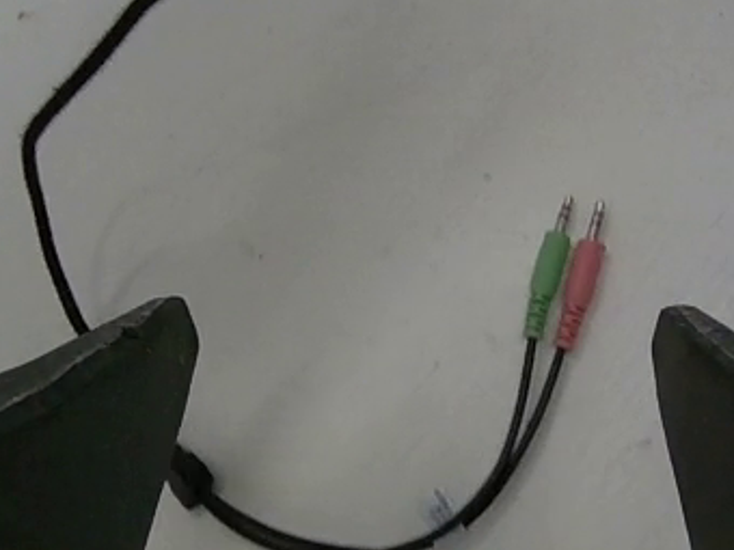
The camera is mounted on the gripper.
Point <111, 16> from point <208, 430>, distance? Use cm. 19.4 cm
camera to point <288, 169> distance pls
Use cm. 31.3 cm
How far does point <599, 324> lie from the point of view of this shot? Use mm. 251 mm
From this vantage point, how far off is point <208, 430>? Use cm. 29.1 cm
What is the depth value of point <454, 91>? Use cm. 29.6 cm
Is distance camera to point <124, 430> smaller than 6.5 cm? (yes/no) No
